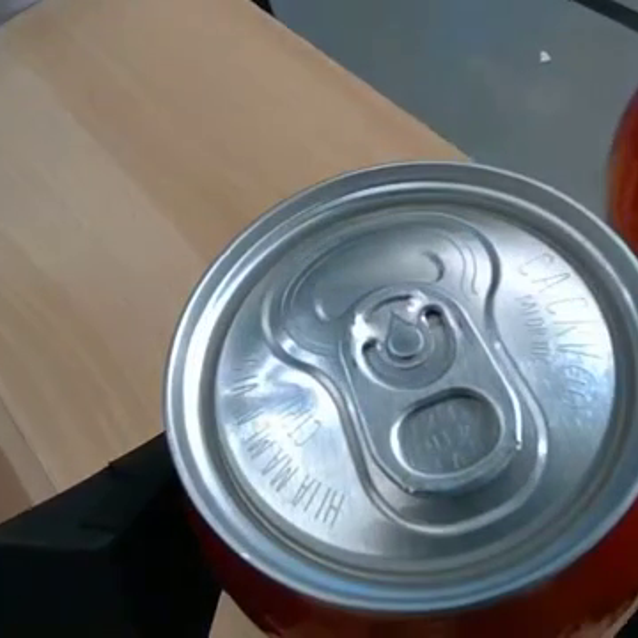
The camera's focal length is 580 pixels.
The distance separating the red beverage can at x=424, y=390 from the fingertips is 1.6 in.
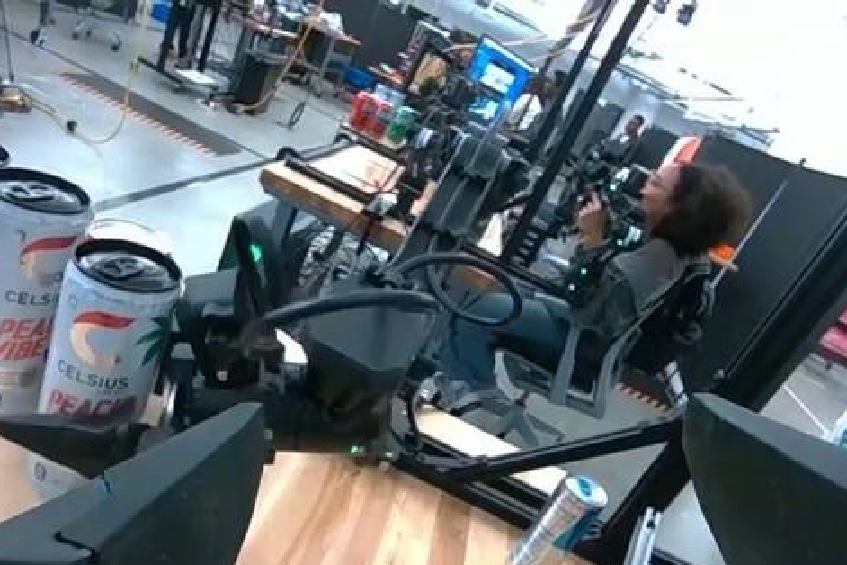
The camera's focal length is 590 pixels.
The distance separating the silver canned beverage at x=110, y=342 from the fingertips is 10.4 in.
